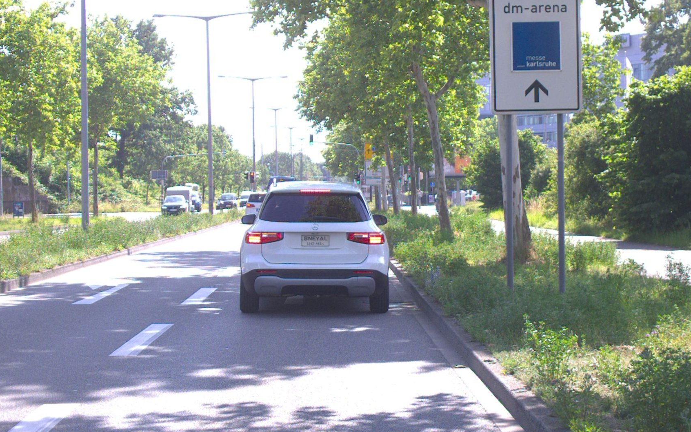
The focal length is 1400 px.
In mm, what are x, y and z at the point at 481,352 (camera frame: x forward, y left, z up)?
(12070, -1172, -1164)

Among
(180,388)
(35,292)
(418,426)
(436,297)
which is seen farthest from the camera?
(35,292)

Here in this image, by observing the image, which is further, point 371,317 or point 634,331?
point 371,317

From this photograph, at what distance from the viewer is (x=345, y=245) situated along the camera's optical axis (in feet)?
53.2

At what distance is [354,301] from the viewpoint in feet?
55.1

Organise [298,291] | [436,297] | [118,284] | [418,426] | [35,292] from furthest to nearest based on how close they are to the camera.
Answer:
[118,284] → [35,292] → [436,297] → [298,291] → [418,426]

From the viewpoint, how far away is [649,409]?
7601mm

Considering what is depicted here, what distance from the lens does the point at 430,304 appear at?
1820cm

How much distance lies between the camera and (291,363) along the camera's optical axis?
12340 mm

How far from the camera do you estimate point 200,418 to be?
30.2ft

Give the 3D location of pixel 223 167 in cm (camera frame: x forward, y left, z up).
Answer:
(6781, 593, 233)

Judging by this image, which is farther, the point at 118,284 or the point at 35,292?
the point at 118,284

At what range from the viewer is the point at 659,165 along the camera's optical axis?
40860mm

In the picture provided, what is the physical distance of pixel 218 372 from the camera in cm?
1168

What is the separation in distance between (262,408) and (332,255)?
258 inches

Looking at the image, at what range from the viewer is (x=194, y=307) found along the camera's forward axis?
18.5 metres

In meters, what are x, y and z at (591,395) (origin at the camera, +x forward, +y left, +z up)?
(9.19, -1.61, -1.17)

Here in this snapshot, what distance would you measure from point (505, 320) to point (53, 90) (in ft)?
148

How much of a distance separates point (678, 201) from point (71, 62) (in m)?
26.4

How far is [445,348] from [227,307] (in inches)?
215

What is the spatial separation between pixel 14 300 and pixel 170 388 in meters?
9.24

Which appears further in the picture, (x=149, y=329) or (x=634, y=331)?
(x=149, y=329)

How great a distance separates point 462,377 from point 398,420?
2.30m
